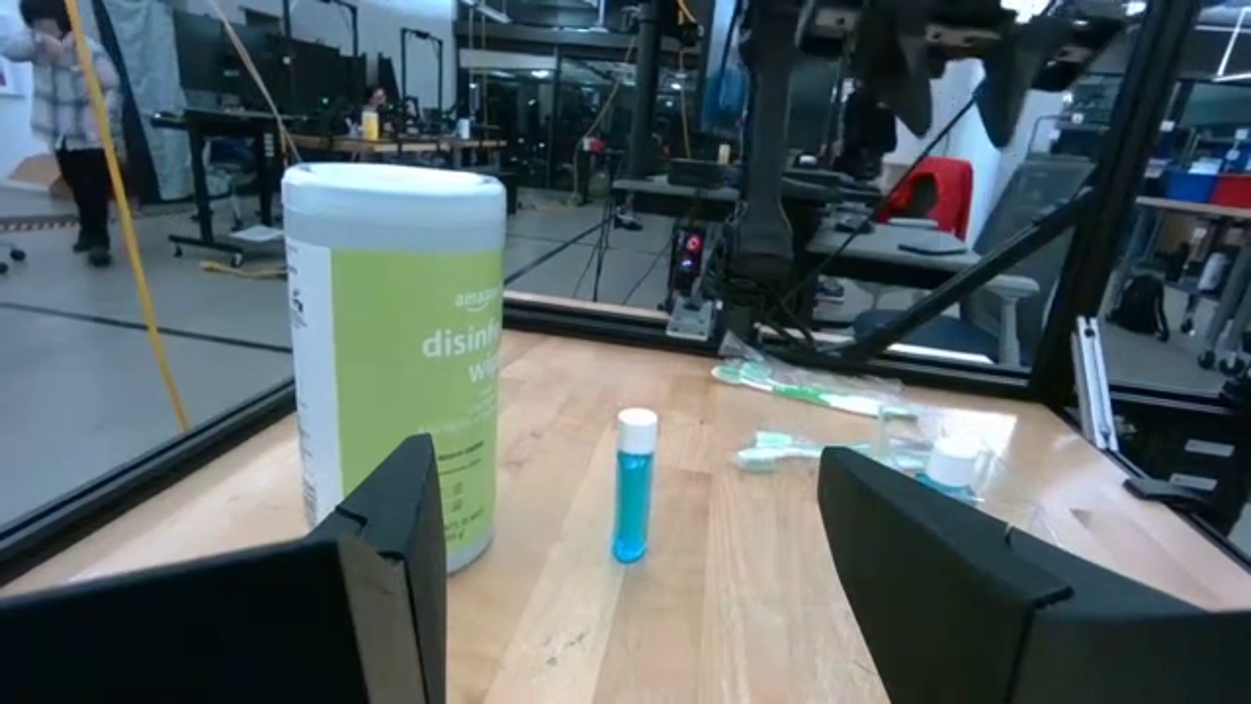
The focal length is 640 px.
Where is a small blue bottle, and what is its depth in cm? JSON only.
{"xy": [636, 419], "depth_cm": 36.2}
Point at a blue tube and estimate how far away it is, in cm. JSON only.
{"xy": [632, 462], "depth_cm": 36.1}
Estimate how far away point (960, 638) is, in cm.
7.1
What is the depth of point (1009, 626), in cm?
6.3
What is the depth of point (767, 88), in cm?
68.6
